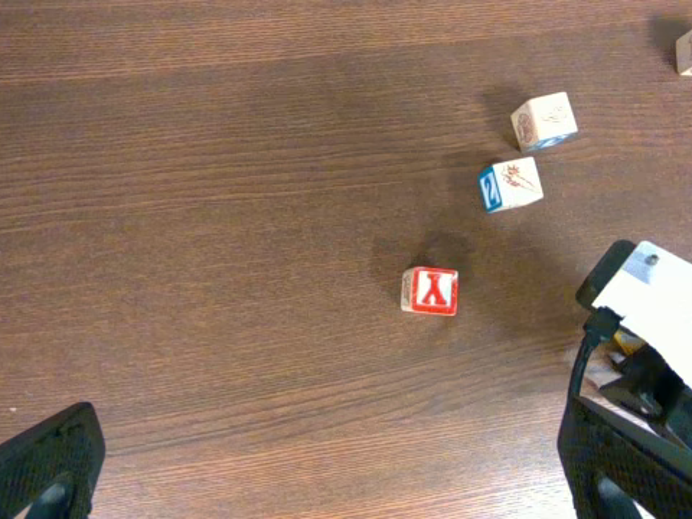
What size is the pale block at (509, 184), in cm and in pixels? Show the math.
Real size ≈ 3.8 cm
Edge pixels: (482, 191), (538, 177)
Size in the image = √((538 - 482)² + (191 - 177)²) = 58 px
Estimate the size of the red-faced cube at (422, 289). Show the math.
Real size ≈ 3.5 cm
Edge pixels: (403, 288), (456, 292)
Size in the image = √((456 - 403)² + (292 - 288)²) = 53 px
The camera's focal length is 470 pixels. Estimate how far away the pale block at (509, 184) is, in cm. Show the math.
Distance from the camera = focal length × real size / size in the image = 470 × 3.8 / 58 = 30.8 cm
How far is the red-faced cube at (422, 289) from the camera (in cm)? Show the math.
Distance from the camera = focal length × real size / size in the image = 470 × 3.5 / 53 = 31.0 cm
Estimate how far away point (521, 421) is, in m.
0.34
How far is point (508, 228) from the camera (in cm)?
35.2
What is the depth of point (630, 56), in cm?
37.4
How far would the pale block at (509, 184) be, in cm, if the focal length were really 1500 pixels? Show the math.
Distance from the camera = focal length × real size / size in the image = 1500 × 3.8 / 58 = 98.3 cm
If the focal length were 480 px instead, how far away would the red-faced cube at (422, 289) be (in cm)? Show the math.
Distance from the camera = focal length × real size / size in the image = 480 × 3.5 / 53 = 31.7 cm
